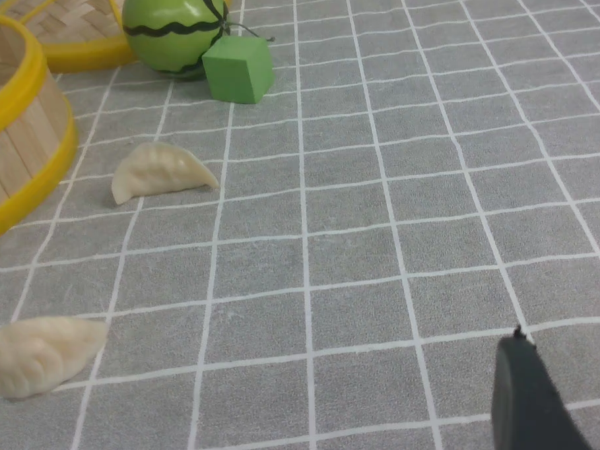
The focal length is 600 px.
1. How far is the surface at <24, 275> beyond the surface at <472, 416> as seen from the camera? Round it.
10 cm
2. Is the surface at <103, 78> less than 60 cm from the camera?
yes
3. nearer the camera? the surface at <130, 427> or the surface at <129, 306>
the surface at <130, 427>
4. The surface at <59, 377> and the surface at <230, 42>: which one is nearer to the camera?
the surface at <59, 377>
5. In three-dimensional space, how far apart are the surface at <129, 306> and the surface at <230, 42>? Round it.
22 cm
